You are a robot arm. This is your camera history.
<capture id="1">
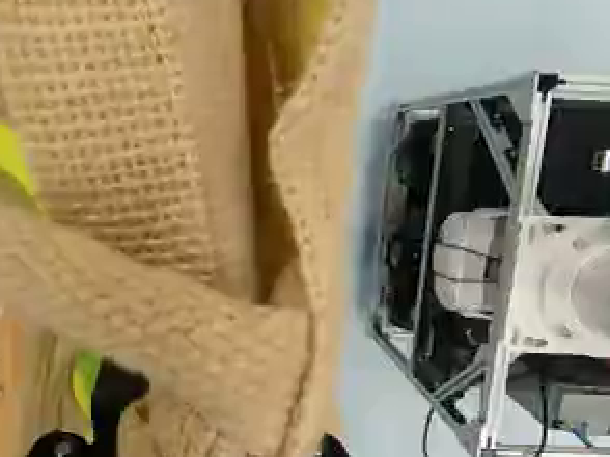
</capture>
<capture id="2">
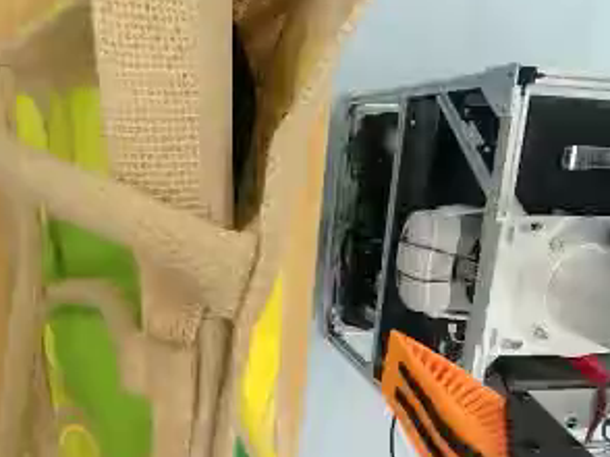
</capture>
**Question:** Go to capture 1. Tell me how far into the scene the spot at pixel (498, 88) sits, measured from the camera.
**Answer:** That's 80.7 centimetres.

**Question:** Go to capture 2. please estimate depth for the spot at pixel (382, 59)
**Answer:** 118.1 centimetres, roughly.

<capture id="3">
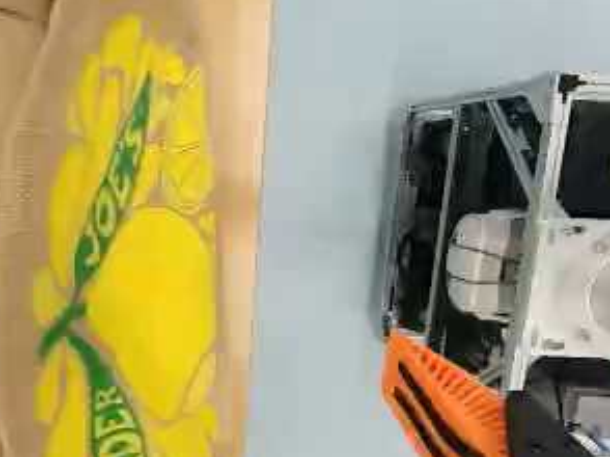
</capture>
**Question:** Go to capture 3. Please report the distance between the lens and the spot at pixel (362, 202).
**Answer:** It's roughly 123.9 centimetres from the lens.

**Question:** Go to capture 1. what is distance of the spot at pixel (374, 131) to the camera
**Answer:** 122.2 centimetres, roughly.

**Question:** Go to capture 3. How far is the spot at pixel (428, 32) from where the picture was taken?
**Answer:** Its depth is about 120.7 centimetres.

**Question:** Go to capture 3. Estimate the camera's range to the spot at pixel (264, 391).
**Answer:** Depth: 127.0 centimetres.

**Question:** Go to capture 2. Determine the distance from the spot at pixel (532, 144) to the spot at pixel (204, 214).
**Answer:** They're about 70.6 centimetres apart.

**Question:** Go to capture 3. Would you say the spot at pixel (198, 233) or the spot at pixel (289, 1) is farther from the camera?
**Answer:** Looks like the spot at pixel (289, 1).

